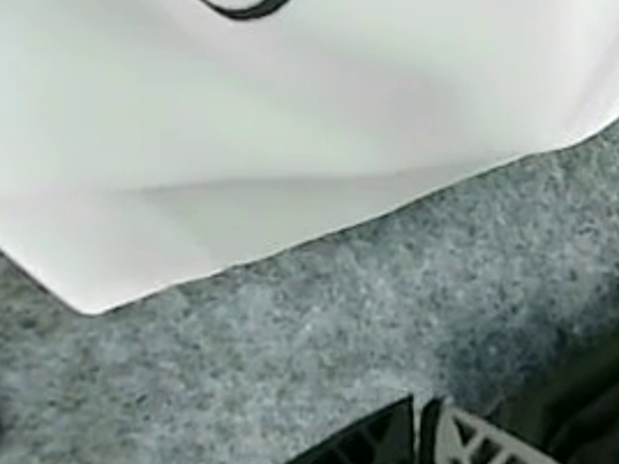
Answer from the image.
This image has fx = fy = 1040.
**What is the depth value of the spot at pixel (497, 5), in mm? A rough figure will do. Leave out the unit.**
128

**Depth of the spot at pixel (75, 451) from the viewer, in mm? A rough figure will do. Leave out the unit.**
144

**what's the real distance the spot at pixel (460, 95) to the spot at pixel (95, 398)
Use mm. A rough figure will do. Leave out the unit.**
63

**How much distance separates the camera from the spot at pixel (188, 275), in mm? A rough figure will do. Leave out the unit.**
139

